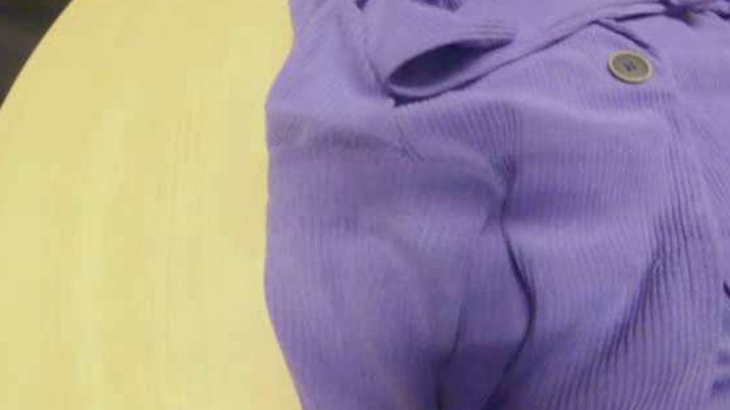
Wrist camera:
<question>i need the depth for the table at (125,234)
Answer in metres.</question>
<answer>0.207</answer>
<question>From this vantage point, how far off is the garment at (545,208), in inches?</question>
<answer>5.8</answer>
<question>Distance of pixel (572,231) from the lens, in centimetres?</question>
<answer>14.2</answer>
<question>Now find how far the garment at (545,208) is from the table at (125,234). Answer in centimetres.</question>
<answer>21.0</answer>
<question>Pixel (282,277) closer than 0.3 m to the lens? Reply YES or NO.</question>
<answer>YES</answer>
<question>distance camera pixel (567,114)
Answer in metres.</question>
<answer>0.156</answer>
